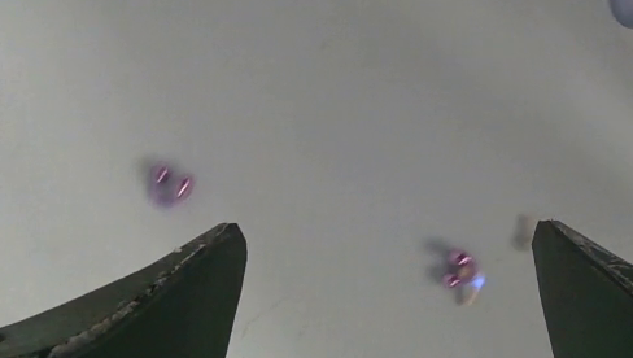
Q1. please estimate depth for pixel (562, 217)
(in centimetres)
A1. 43.6

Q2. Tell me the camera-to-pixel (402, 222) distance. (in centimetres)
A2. 41.0

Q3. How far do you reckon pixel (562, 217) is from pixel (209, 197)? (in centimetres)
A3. 27.6

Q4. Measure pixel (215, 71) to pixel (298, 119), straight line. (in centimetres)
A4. 6.8

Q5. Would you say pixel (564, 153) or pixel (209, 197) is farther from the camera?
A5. pixel (564, 153)

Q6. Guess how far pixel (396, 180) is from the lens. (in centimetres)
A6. 41.6

